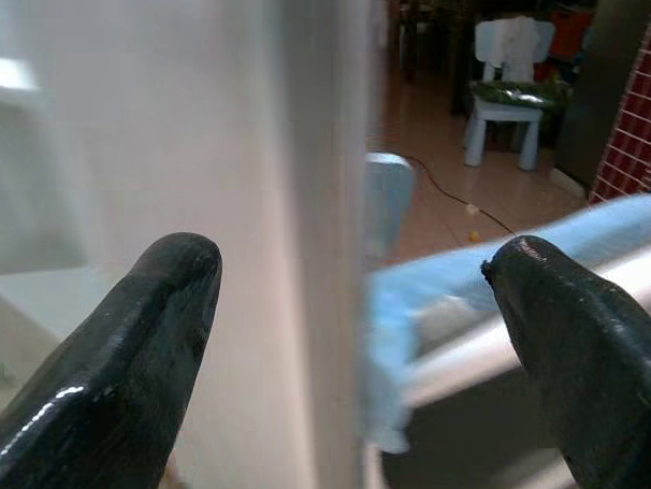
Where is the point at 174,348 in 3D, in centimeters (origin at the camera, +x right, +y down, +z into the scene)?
(-2.5, 1.7, 7.3)

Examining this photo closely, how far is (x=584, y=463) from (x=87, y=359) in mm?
76

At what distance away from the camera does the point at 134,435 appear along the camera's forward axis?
0.210 feet

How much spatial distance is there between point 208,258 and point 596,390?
0.075m

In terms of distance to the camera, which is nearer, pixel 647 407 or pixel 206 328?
pixel 647 407

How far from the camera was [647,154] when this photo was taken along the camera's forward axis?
0.962 metres

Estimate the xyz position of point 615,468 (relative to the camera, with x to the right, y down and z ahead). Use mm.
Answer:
(41, 32, 63)

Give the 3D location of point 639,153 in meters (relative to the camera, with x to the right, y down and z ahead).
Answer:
(0.714, -0.208, 0.976)

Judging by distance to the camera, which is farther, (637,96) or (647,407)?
(637,96)

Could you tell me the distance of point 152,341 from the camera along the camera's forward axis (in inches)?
2.55

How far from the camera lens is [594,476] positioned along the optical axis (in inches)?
2.64

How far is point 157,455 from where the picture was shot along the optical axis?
7.0 centimetres

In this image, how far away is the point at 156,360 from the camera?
68 mm

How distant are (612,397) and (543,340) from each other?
2.0 cm

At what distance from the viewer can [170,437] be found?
0.075 m

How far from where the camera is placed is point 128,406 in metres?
0.062

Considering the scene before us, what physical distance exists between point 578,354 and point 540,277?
0.018 meters

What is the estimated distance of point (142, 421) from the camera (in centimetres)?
6.5

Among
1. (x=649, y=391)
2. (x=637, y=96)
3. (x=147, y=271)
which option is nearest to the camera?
(x=649, y=391)

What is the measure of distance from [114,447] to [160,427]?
0.011 m

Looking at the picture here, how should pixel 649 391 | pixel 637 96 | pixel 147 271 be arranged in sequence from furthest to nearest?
pixel 637 96 → pixel 147 271 → pixel 649 391

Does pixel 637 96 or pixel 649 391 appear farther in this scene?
pixel 637 96
